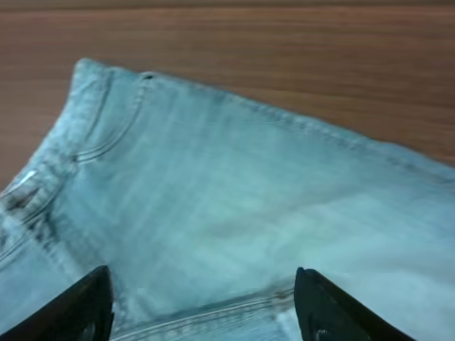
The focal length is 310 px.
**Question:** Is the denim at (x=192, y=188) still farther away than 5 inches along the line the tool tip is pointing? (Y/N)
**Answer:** Y

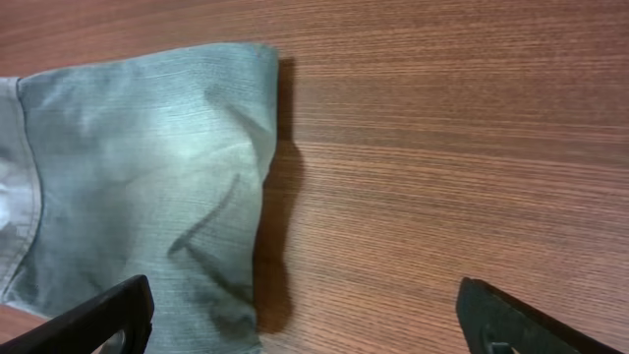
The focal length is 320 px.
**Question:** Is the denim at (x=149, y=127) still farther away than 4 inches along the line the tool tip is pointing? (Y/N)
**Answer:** Y

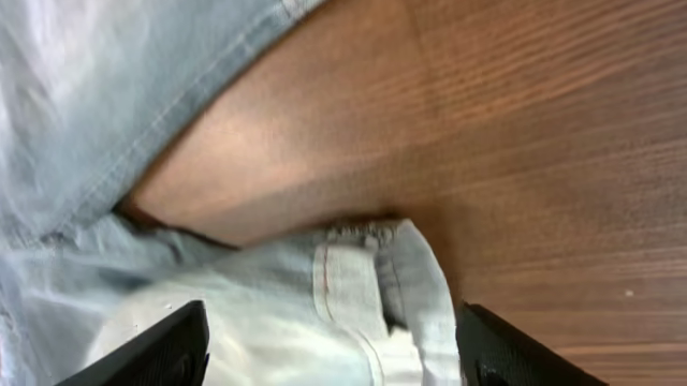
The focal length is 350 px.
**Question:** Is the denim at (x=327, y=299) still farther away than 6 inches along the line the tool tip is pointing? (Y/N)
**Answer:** N

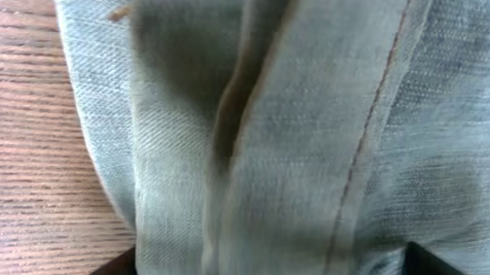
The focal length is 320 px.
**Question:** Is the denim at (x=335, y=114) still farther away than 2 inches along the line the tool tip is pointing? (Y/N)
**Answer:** N

